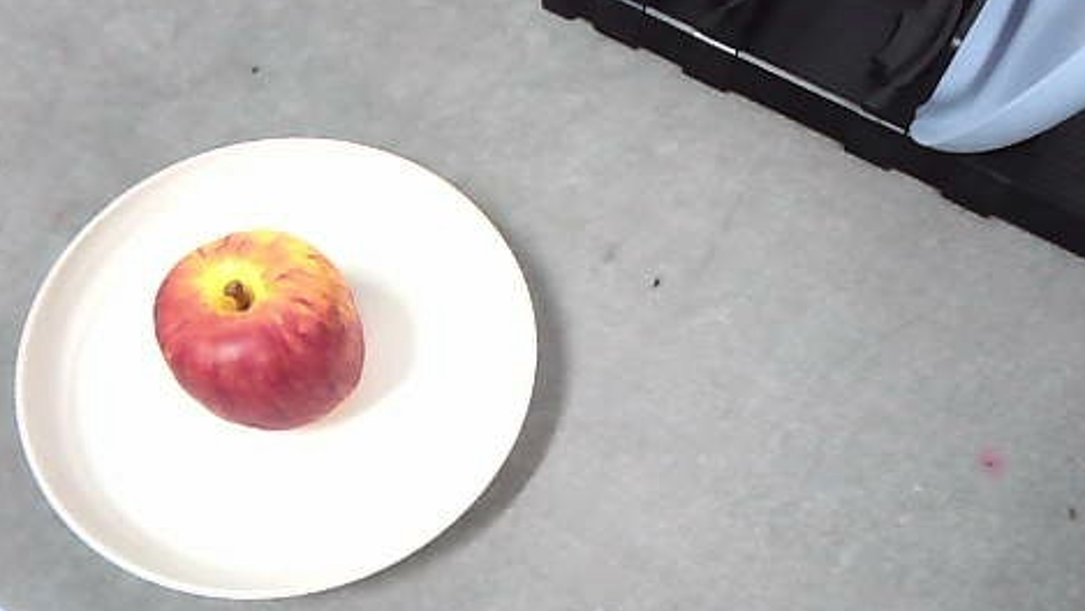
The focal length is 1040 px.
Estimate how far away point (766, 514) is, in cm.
42.0
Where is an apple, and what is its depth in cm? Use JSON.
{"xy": [257, 332], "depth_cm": 36.0}
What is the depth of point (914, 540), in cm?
41.8
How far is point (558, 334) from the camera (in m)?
0.447
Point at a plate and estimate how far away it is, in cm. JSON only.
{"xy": [207, 505], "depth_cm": 41.3}
